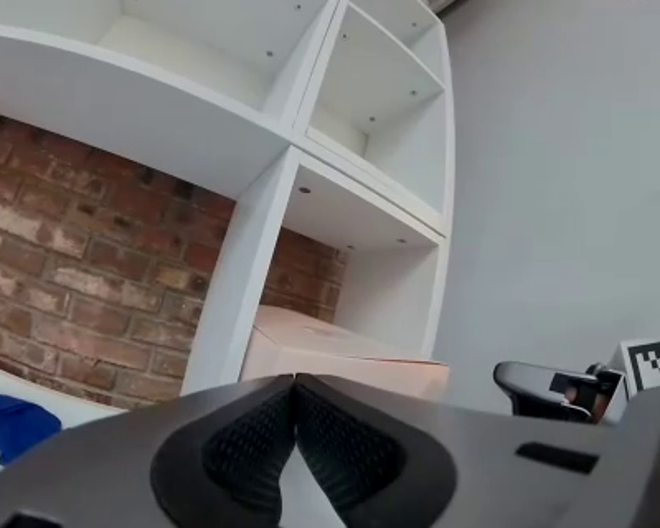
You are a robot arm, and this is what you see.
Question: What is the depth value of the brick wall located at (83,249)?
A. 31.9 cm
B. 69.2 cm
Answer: A. 31.9 cm

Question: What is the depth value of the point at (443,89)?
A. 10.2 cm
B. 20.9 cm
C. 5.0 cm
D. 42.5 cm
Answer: D. 42.5 cm

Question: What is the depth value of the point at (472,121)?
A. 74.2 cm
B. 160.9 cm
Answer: A. 74.2 cm

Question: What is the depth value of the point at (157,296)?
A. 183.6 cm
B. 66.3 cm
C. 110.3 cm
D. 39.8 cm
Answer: D. 39.8 cm

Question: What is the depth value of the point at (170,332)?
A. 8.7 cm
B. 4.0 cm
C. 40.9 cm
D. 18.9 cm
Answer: C. 40.9 cm

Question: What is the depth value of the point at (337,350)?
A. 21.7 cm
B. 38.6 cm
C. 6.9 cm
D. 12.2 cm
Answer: A. 21.7 cm

